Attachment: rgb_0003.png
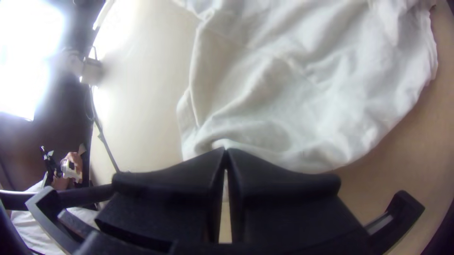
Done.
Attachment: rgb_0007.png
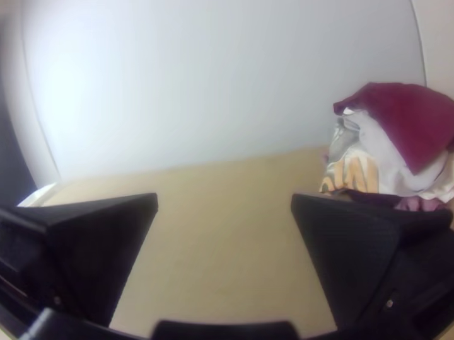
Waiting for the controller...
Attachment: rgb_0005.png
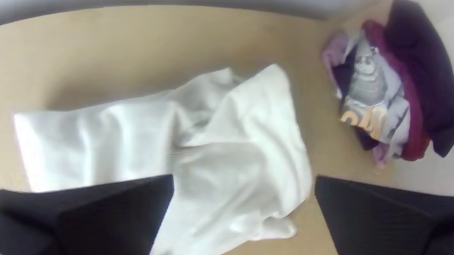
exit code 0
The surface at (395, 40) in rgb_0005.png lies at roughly 0.36 m from the camera.
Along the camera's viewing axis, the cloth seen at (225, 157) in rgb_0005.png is 0.24 m out.
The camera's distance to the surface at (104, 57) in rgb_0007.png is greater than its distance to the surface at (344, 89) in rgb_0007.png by 0.11 m.
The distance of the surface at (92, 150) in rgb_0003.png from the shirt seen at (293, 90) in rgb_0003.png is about 0.55 m.
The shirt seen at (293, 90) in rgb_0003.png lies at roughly 0.12 m from the camera.
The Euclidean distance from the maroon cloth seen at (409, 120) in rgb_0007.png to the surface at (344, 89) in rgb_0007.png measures 0.43 m.
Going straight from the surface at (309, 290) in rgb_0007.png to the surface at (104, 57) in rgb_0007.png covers 0.94 m.
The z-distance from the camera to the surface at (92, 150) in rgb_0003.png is 0.36 m.
